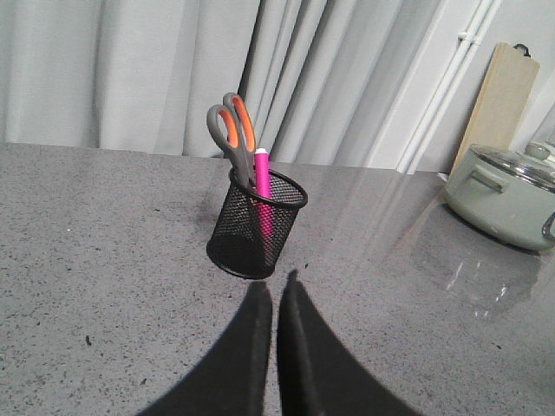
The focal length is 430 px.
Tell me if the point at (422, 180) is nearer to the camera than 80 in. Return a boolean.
true
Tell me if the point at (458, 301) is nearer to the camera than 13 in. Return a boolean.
false
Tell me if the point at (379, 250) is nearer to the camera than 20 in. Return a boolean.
false
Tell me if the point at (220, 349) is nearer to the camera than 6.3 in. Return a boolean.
true
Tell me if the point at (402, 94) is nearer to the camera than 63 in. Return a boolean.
true
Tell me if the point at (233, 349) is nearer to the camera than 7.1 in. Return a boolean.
true
